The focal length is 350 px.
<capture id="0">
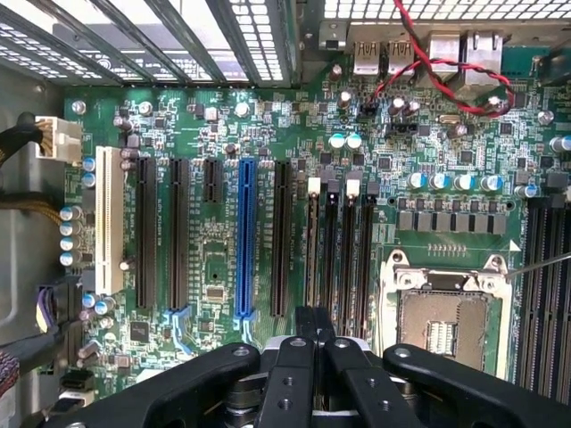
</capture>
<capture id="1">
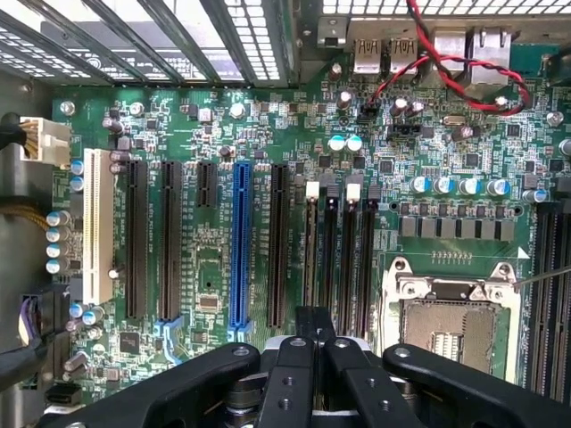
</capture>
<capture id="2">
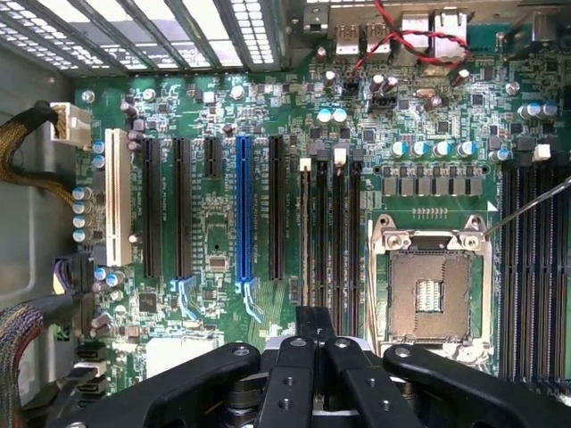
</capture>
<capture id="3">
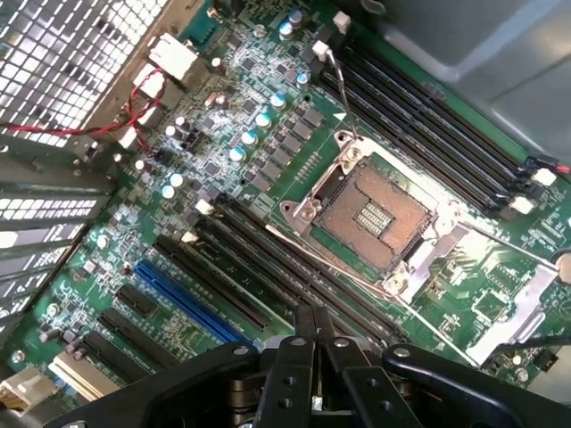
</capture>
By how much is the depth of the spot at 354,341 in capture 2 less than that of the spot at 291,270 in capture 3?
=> 10.3 centimeters.
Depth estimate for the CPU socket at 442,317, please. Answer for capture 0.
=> ~20.3 centimeters.
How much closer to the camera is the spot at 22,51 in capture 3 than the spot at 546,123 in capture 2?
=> 7.8 centimeters.
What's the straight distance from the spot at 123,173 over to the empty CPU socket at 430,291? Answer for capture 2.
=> ~20.8 centimeters.
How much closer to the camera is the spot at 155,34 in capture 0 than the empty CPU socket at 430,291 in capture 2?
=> 7.7 centimeters.
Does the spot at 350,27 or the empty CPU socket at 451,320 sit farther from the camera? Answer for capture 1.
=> The empty CPU socket at 451,320.
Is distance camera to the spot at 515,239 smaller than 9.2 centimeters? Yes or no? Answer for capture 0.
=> No.
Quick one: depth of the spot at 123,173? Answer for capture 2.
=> ~22.2 centimeters.
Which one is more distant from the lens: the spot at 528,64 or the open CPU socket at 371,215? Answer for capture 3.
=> The open CPU socket at 371,215.
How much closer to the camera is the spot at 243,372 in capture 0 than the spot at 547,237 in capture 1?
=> 8.6 centimeters.
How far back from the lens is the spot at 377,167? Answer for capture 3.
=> ~21.9 centimeters.
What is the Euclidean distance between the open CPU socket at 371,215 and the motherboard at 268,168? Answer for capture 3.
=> ~7.1 centimeters.
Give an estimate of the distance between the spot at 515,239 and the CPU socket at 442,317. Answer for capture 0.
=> ~6.1 centimeters.
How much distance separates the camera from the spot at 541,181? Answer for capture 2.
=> ~21.0 centimeters.
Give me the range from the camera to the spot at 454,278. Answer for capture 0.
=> ~20.2 centimeters.
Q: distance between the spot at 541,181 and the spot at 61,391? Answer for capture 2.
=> ~32.5 centimeters.
